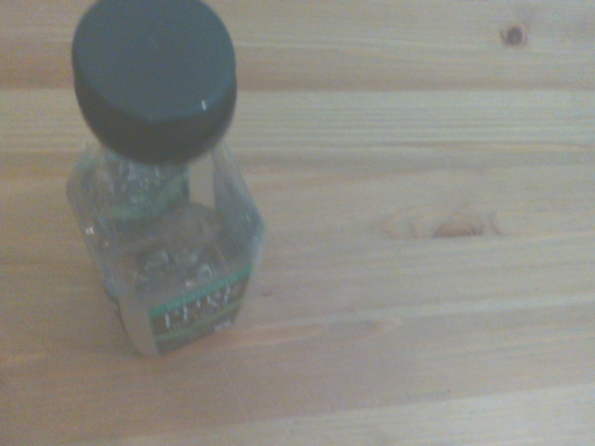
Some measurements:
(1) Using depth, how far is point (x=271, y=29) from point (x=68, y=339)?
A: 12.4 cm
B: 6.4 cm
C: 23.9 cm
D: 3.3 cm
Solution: C
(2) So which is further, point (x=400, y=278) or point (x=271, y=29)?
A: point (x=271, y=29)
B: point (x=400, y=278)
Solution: A
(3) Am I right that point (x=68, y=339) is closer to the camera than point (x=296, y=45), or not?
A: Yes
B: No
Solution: A
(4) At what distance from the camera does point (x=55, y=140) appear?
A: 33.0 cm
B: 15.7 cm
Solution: A
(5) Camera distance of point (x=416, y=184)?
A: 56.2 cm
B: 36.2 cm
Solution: B
